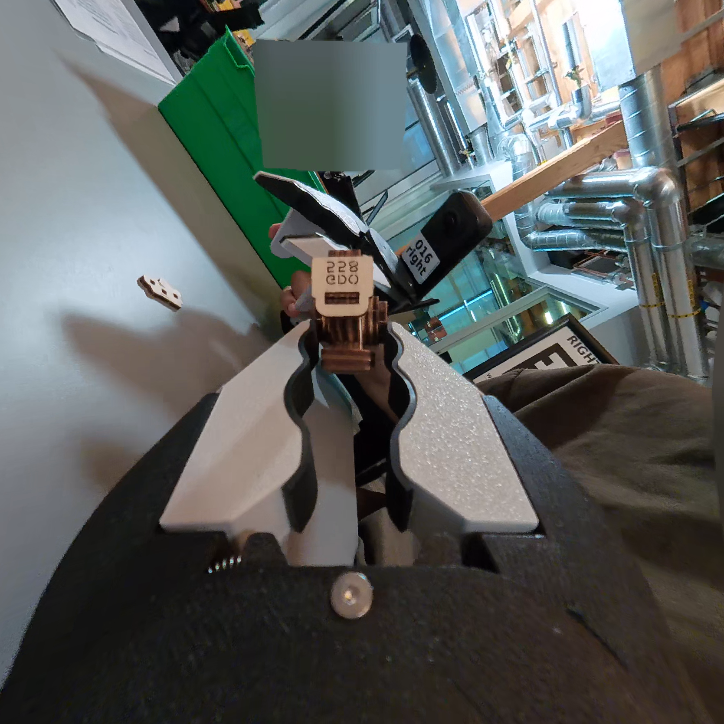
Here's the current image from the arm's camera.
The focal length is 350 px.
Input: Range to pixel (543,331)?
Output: 0.866 m.
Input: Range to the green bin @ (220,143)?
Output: 0.362 m.
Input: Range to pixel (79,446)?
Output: 0.119 m.
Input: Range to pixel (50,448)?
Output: 0.111 m.
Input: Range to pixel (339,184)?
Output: 1.552 m.
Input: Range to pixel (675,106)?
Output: 2.296 m.
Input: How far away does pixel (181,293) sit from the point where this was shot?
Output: 0.224 m.
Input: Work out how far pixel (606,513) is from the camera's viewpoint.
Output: 0.231 m.
